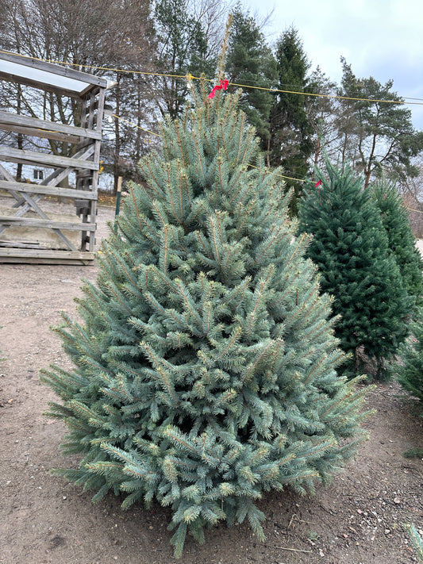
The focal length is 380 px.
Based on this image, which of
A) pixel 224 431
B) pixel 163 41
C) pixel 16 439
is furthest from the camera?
pixel 163 41

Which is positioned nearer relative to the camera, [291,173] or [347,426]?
[347,426]

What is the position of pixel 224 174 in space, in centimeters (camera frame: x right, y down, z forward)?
(7, -58, 204)

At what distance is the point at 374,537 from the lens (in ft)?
7.32

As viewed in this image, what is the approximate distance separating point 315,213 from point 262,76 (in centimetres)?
2108

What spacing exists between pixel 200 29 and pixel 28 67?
57.5 feet

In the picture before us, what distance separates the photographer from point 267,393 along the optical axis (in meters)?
1.97

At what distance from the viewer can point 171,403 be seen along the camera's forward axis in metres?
1.83

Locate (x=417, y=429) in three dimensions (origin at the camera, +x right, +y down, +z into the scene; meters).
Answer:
(1.96, 1.40, 3.59)

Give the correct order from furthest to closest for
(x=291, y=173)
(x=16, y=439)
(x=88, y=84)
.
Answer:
(x=291, y=173), (x=88, y=84), (x=16, y=439)

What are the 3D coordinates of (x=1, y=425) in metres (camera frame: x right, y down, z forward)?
(-1.67, 1.15, 3.02)

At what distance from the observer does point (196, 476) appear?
1767 mm

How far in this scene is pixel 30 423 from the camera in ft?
10.1

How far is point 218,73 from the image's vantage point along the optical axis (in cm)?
242

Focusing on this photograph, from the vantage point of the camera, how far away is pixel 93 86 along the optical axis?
27.2ft

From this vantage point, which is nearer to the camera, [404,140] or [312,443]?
[312,443]

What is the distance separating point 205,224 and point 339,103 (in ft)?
98.6

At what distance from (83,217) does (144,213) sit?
25.0ft

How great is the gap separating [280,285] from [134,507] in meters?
1.58

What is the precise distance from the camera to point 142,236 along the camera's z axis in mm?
2146

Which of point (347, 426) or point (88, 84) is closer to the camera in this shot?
point (347, 426)

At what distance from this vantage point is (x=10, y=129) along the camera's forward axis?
841 cm

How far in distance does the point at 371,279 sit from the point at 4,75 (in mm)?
8172
